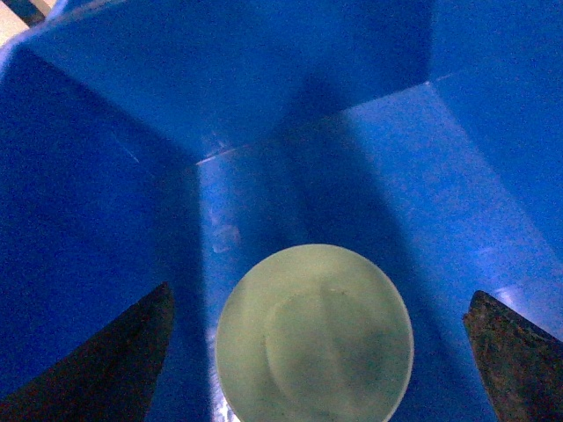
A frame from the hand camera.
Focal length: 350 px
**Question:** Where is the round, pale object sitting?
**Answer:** Inside the container, between the two dark gripper fingers

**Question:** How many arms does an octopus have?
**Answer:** An octopus has eight arms.

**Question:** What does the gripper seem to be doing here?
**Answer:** Picking up or placing a round object in a bin

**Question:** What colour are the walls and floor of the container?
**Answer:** Blue

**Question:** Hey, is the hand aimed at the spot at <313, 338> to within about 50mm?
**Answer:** no

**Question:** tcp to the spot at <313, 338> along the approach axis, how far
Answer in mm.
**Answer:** 101mm

